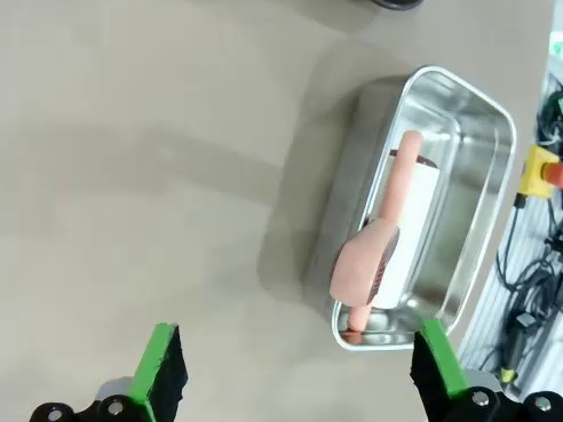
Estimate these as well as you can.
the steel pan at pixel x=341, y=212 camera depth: 0.253m
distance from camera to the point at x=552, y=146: 0.634m
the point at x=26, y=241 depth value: 0.198m
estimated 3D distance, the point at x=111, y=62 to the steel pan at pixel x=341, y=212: 0.159m
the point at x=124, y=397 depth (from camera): 0.094m
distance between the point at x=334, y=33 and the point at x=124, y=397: 0.236m
